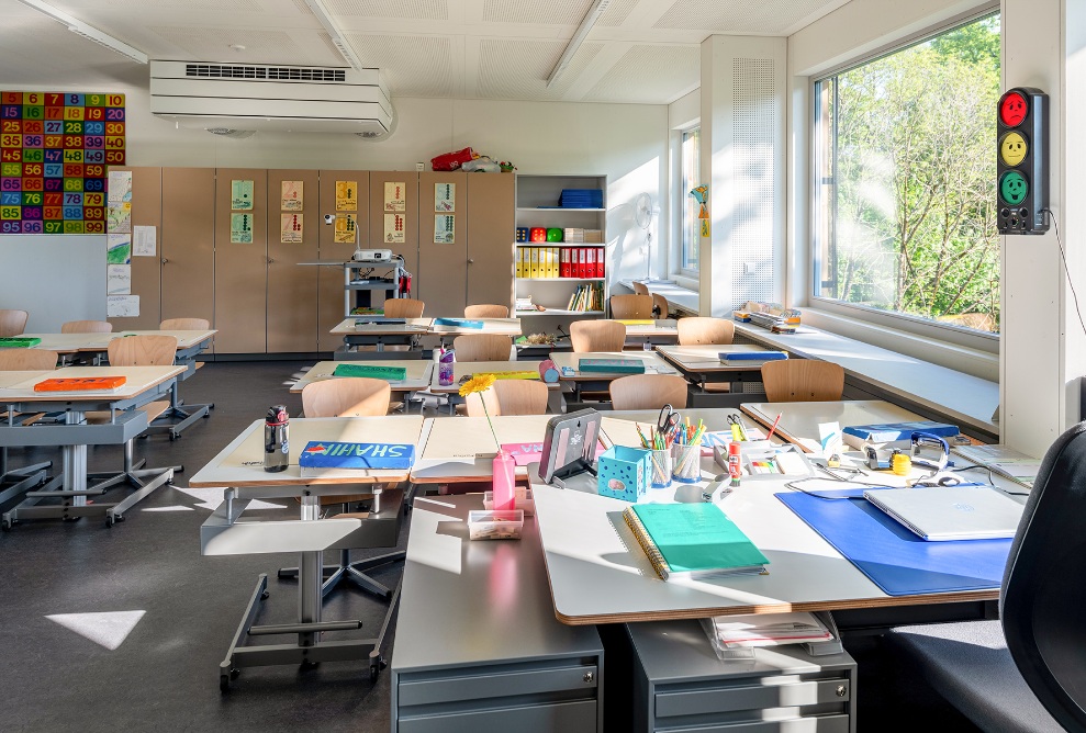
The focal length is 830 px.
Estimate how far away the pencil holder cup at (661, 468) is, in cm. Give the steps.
Edge pixels: (661, 449), (662, 488)
True span ≈ 12.7 cm
Apparent span = √((662 − 661)² + (488 − 449)²) = 39 px
Distance from the camera = focal length × true span / apparent span = 830 × 12.7 / 39 = 270.3 cm
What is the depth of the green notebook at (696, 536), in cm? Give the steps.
Edge pixels: (623, 511), (766, 572)
True span ≈ 41.1 cm
Apparent span = √((766 − 623)² + (572 − 511)²) = 155 px
Distance from the camera = focal length × true span / apparent span = 830 × 41.1 / 155 = 220.1 cm
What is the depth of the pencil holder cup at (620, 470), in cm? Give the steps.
Edge pixels: (624, 445), (624, 501)
True span ≈ 17.6 cm
Apparent span = 501 − 445 = 56 px
Distance from the camera = focal length × true span / apparent span = 830 × 17.6 / 56 = 260.9 cm
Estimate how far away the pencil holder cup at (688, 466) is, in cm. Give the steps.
Edge pixels: (686, 445), (686, 483)
True span ≈ 12.8 cm
Apparent span = 483 − 445 = 38 px
Distance from the camera = focal length × true span / apparent span = 830 × 12.8 / 38 = 279.6 cm
